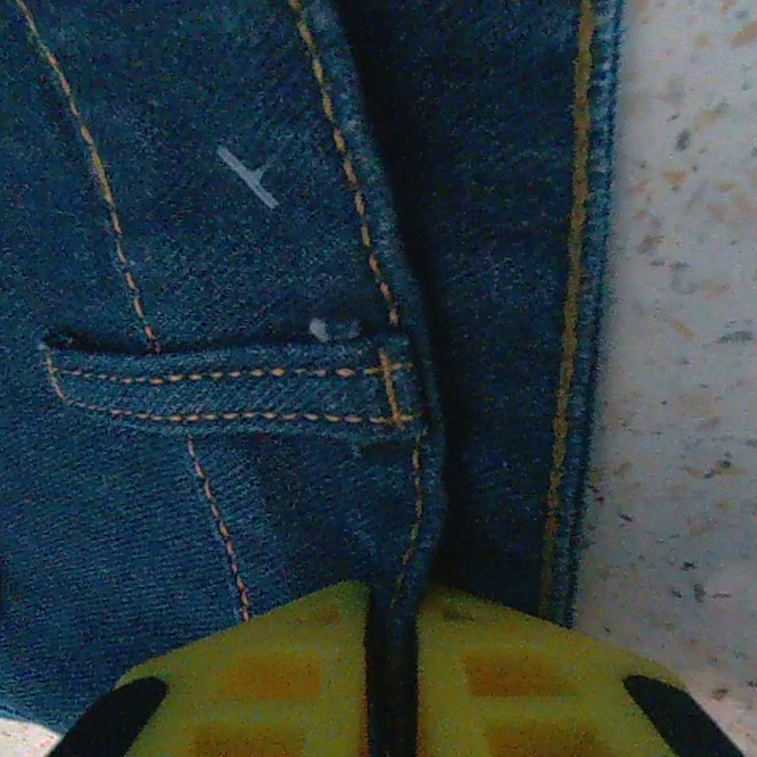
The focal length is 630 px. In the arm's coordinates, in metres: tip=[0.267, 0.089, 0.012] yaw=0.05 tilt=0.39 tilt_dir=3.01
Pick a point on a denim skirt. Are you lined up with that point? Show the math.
Denim skirt: pixel (190, 248)
Spot straight below the gripper: (391, 612)
Error right in the picture ≈ -0.027 m
Error up in the picture ≈ 0.052 m
Picture right, in the arm's axes = (cos(yaw), sin(yaw)) = (cos(0.05), sin(0.05)) = (0.999, 0.050)
Picture up, in the arm's axes = (-sin(yaw), cos(yaw)) = (-0.050, 0.999)
Move = error right × picture right + error up × picture up = -0.027 × (0.999, 0.050) + 0.052 × (-0.050, 0.999) = (-0.030, 0.051) m
Goal = tip + move = (0.267, 0.089) + (-0.030, 0.051) = (0.237, 0.140) m
Distance to move = √((-0.030)² + 0.051²) = 0.059 m
Lined up (within 0.02 m)? 0.059 ≥ 0.02, so no
